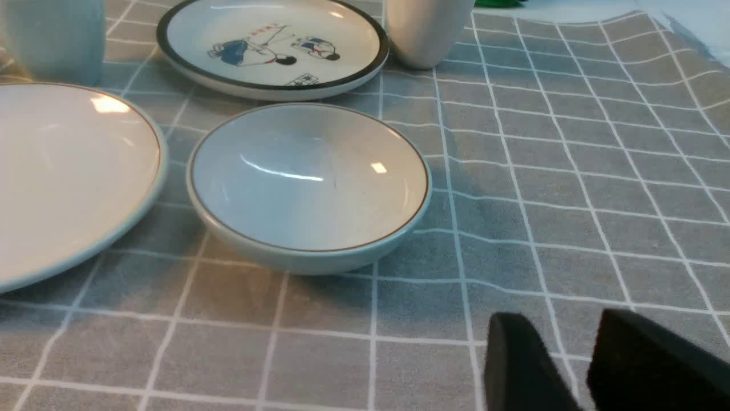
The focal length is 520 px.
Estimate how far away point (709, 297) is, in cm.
29.9
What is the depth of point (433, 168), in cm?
36.3
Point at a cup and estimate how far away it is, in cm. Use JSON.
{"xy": [55, 37], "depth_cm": 35.4}
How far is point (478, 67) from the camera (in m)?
0.485
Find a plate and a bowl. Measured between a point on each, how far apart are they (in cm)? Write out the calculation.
Plate: pixel (62, 171), depth ≈ 30.7 cm
Bowl: pixel (308, 182), depth ≈ 32.2 cm
Gap in the image plane ≈ 14.3 cm
Depth gap = 32.2 − 30.7 = 1.5 cm
Straight-line distance = √(gap in the image plane² + depth gap²) = √(14.3² + 1.5²) = 14.4 cm
